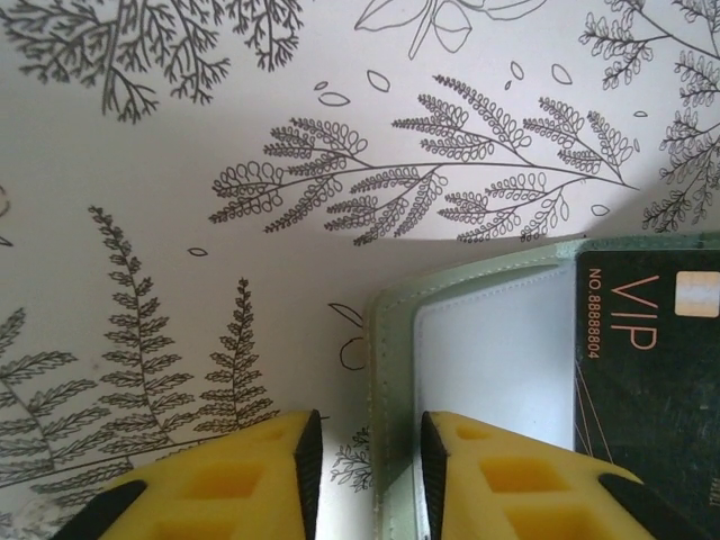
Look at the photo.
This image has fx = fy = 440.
Which is nearer to us in this shot, the point at [407, 68] or the point at [491, 411]? Reply in plain English.
Closer: the point at [407, 68]

Please report the distance between the lens and the point at [15, 277]. Reply in plain English.
I'd say 7.3 cm.

Along the viewing direction, how far away is the point at [263, 363]? Reply in plain English.
Roughly 9.2 cm from the viewpoint.

